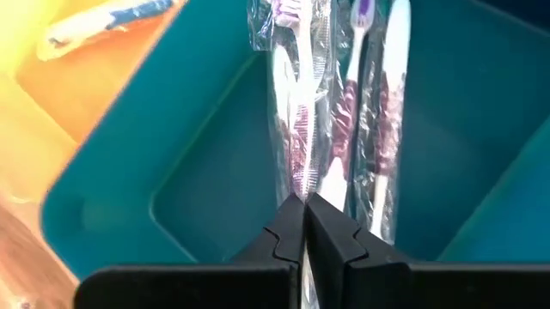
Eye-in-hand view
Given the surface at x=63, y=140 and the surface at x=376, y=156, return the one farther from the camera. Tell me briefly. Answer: The farther one is the surface at x=63, y=140.
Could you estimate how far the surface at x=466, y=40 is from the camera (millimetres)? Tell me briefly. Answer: Close to 152mm.
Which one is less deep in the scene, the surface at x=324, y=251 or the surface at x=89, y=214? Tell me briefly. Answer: The surface at x=324, y=251 is nearer the lens.
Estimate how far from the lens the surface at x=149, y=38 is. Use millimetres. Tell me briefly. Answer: Maybe 213mm.
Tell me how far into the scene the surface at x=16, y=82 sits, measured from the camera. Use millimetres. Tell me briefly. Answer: It's 241mm away.
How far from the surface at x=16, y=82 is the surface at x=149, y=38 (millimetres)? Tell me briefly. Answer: The distance is about 136mm.
